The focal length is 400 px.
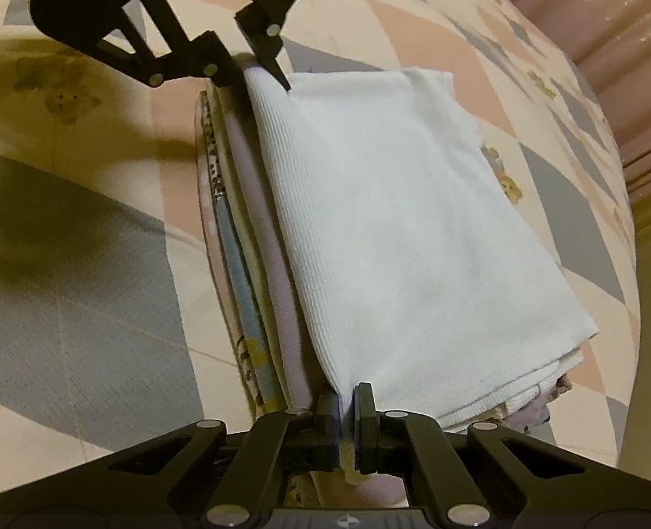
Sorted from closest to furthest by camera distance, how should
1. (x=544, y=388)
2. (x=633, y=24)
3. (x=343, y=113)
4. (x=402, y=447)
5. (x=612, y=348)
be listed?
1. (x=402, y=447)
2. (x=544, y=388)
3. (x=343, y=113)
4. (x=612, y=348)
5. (x=633, y=24)

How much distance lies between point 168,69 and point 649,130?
191.5 centimetres

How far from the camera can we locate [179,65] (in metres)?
0.167

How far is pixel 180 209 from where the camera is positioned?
0.696 feet

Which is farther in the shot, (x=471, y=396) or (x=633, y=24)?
(x=633, y=24)

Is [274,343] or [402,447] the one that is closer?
[402,447]

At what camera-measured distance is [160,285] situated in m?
0.193

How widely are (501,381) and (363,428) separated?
111mm

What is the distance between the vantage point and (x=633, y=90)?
48.29 inches

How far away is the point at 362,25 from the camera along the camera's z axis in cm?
37.2

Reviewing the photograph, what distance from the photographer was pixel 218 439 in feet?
0.272

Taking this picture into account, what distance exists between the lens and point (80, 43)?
131 millimetres

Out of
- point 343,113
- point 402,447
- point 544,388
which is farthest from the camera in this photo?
point 343,113

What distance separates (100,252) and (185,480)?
0.155 meters

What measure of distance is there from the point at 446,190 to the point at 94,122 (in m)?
0.211

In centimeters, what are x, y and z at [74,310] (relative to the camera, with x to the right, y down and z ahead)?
(-12.1, 1.9, 16.6)

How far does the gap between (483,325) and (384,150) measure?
4.44 inches

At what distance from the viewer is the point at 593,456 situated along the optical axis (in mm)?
279

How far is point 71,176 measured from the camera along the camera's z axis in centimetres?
18.5

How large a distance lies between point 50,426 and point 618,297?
55.1 cm

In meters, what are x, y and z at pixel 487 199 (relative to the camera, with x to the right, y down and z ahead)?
(0.097, -0.041, 0.229)

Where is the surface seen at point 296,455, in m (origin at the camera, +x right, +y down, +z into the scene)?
(-0.008, 0.047, 0.091)

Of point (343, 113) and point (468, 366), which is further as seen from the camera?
point (343, 113)
